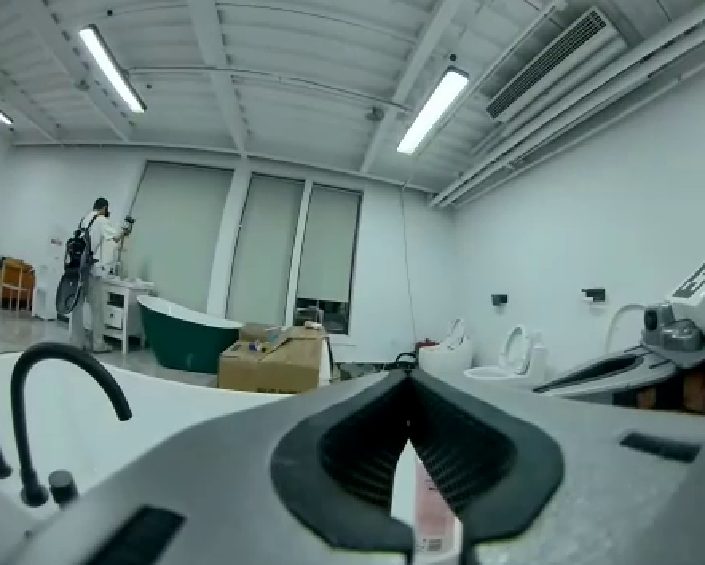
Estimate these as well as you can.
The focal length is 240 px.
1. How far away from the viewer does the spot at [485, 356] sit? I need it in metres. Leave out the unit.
2.847
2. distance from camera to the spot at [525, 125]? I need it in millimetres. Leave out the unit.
1677
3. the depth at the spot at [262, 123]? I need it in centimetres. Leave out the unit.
274.7
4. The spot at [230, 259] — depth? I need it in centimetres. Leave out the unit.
332.4
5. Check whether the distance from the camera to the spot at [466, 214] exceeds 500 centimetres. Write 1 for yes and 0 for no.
0
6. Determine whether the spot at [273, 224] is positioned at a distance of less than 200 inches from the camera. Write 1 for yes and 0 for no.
1
